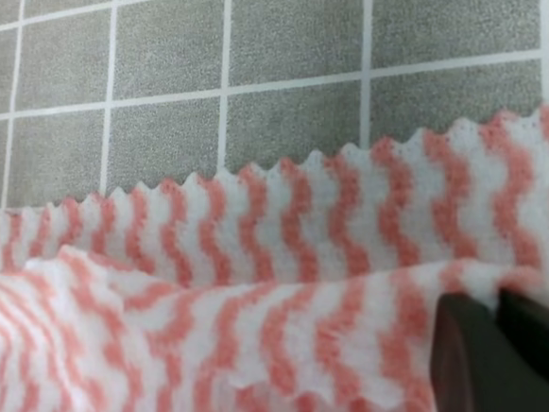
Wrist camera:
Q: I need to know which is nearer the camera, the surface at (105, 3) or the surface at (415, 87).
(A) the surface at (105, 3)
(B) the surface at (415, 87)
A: (B) the surface at (415, 87)
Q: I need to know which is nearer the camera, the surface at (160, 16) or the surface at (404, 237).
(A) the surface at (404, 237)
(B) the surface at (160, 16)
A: (A) the surface at (404, 237)
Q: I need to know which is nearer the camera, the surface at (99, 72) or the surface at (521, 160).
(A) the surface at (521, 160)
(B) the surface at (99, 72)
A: (A) the surface at (521, 160)
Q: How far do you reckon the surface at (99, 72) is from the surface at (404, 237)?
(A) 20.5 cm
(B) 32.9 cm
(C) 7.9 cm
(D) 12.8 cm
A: (D) 12.8 cm
